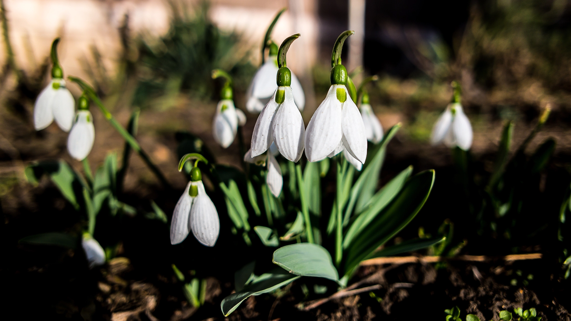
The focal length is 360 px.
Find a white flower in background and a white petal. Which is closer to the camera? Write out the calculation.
White flower in background: at (195, 213), depth ≈ 13.1 cm
White petal: at (324, 128), depth ≈ 11.0 cm
Compare the depths: 11.0 < 13.1
Answer: white petal
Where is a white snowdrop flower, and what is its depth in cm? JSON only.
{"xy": [280, 118], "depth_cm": 11.3}
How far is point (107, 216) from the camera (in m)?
0.192
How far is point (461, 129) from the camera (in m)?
0.178
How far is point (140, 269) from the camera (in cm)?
19.5
